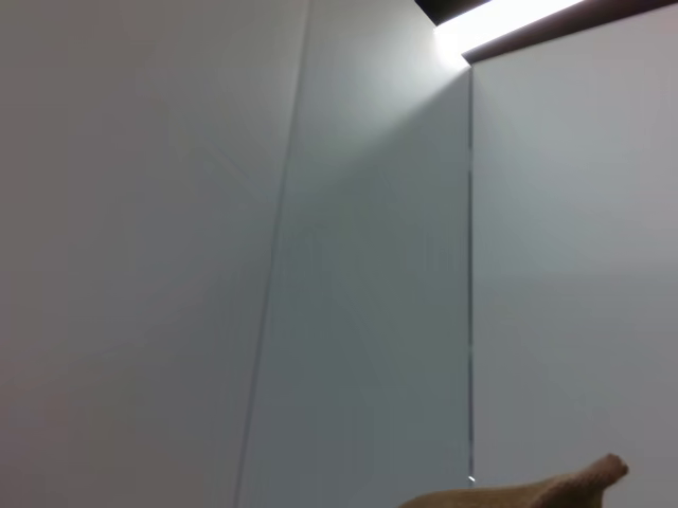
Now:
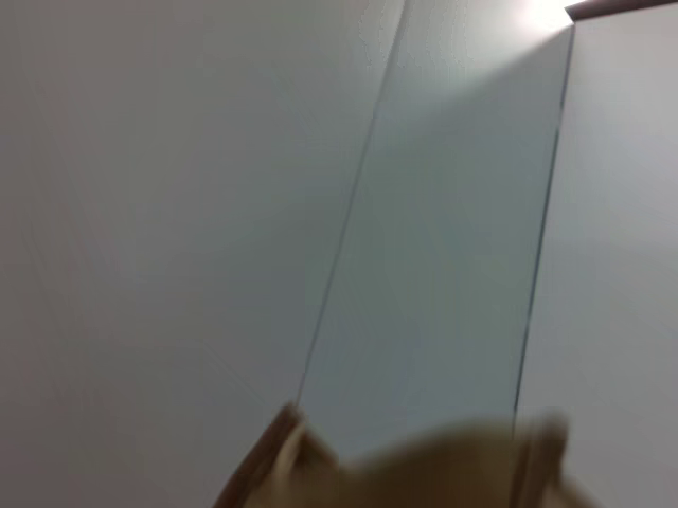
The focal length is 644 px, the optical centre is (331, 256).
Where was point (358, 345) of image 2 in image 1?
[293, 415]
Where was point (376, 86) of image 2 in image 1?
[281, 143]
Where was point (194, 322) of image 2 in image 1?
[102, 419]
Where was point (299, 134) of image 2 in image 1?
[204, 201]
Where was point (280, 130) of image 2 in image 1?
[182, 199]
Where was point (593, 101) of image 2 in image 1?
[499, 138]
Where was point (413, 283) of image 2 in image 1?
[345, 340]
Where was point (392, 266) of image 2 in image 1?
[320, 325]
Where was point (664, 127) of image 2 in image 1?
[570, 156]
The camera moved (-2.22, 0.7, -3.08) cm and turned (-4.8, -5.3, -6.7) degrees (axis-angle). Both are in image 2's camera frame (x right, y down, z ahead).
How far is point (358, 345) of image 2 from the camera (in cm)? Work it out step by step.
Same point in image 1: (293, 415)
Lens distortion: small
Without the rotation = (293, 415) rotated by (4.8, 5.3, 6.7) degrees = (338, 357)
Disparity in x = 338 − 358 = -20 px
Pixels from centre = 338 − 331 = 7 px
Depth = (focal length × move right − pixels from centre × move ahead) / disparity = (644 × (-2.22) − 7 × (-3.08)) / (-20) = (-1429.68 − (-21.56)) / (-20) = -1408.12 / (-20) = 70.4 cm
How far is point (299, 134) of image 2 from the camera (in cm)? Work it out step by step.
Same point in image 1: (204, 201)
Lens distortion: small
Without the rotation = (204, 201) rotated by (4.8, 5.3, 6.7) degrees = (274, 136)
Disparity in x = 274 − 299 = -25 px
Pixels from centre = 274 − 331 = -57 px
Depth = (focal length × move right − pixels from centre × move ahead) / disparity = (644 × (-2.22) − (-57) × (-3.08)) / (-25) = (-1429.68 − 175.56) / (-25) = -1605.24 / (-25) = 64.2 cm
